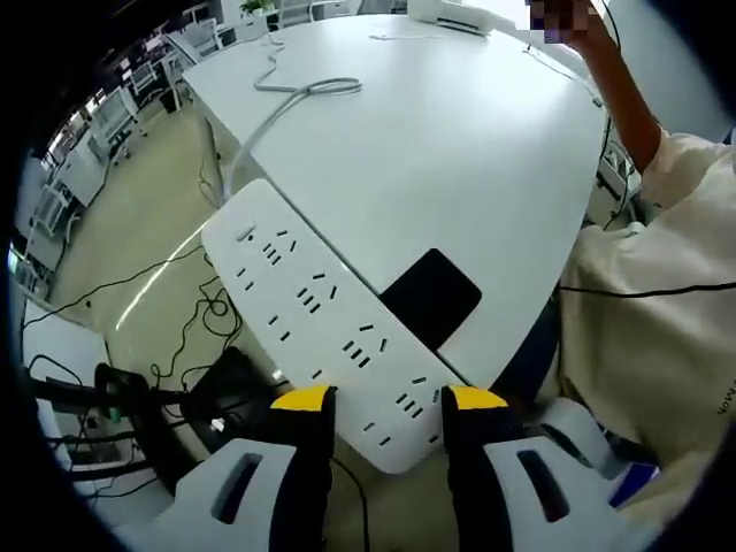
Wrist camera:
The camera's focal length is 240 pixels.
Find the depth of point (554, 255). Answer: It's 18.0 cm away.
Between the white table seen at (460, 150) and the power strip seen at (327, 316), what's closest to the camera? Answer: The power strip is in front.
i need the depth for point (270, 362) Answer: It's about 79.6 cm away.
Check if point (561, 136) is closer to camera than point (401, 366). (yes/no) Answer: no
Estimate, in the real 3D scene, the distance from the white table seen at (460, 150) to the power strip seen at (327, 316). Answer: It comes to 20.5 cm.
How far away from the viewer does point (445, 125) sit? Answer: It's 23.0 cm away.
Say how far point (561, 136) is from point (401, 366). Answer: Estimated: 43.4 cm.
